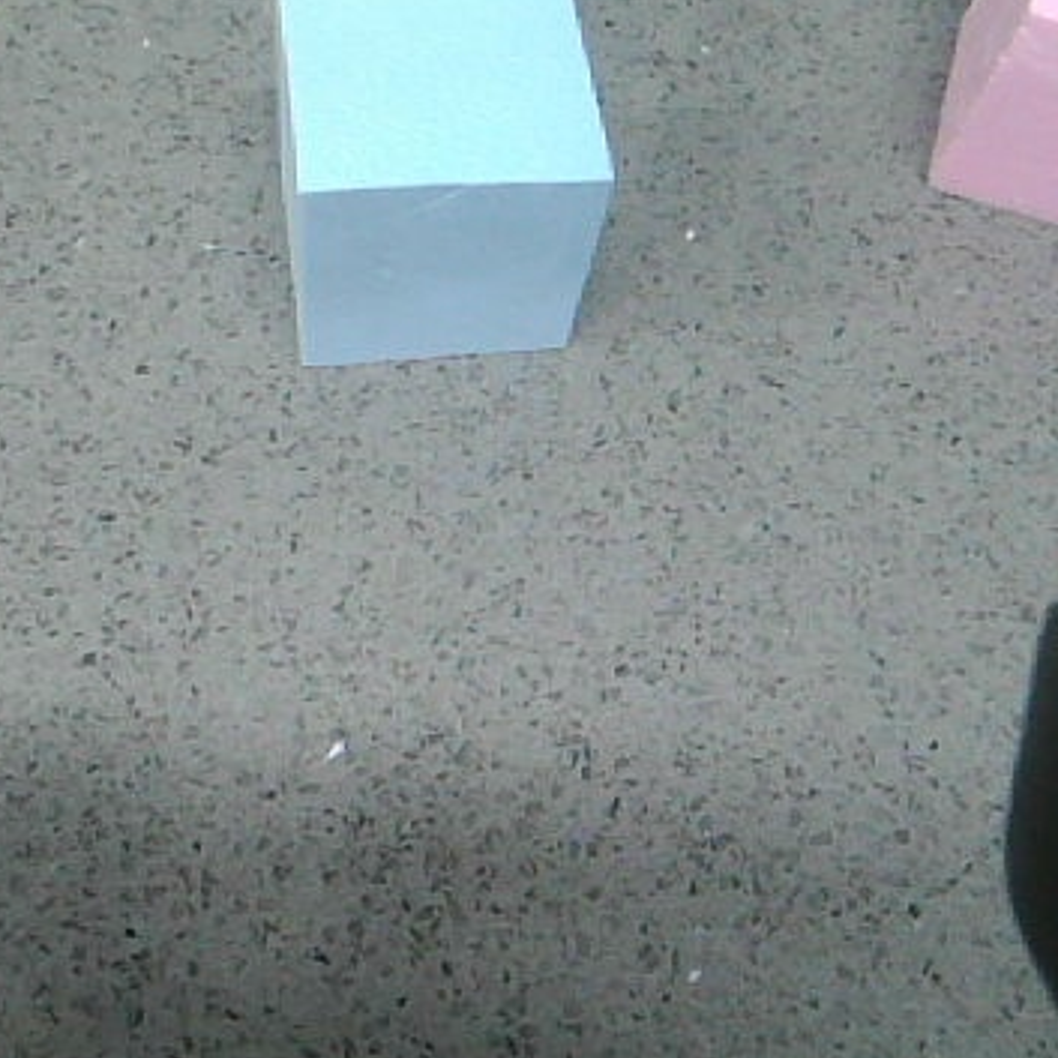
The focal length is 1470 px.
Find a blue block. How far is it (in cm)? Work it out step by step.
Location: (442, 133)
Edge pixels: (282, 166), (605, 147)
Size in the image = √((605 - 282)² + (166 - 147)²) = 324 px
Physical size ≈ 6.1 cm
Depth = focal length × physical size / size in the image = 1470 × 6.1 / 324 = 27.7 cm
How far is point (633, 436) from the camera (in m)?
0.32
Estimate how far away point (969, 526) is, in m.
0.32
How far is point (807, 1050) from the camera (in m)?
0.26
